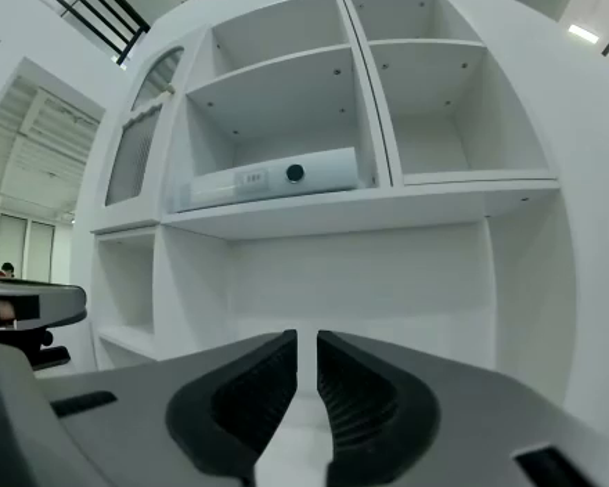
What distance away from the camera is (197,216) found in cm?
33.6

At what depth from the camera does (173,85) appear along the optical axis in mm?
400

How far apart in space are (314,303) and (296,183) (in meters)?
0.329

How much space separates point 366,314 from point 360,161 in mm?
394

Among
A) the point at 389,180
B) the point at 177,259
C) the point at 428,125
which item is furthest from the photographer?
the point at 428,125

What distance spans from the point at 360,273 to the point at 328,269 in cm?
7.9

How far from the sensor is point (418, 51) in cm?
29.3

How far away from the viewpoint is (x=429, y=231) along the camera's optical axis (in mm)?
469

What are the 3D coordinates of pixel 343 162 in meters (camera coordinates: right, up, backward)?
(0.055, 0.112, -0.274)

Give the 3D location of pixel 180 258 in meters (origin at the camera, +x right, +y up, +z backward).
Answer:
(-0.261, -0.032, -0.404)

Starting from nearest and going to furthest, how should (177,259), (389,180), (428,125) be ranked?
(389,180) < (177,259) < (428,125)

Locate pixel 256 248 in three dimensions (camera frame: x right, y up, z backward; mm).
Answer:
(-132, -14, -569)

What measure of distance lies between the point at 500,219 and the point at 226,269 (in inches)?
27.94

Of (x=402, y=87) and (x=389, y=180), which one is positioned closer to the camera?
(x=389, y=180)

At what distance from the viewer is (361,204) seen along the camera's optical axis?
0.949 feet

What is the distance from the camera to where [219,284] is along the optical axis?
52.9cm

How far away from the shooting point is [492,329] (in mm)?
399

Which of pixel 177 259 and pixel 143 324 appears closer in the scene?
pixel 177 259

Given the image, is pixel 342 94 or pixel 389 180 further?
pixel 342 94

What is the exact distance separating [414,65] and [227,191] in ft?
1.533

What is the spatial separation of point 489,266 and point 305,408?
597 mm

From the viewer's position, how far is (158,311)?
1.105 feet

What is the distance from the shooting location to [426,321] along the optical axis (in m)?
0.447
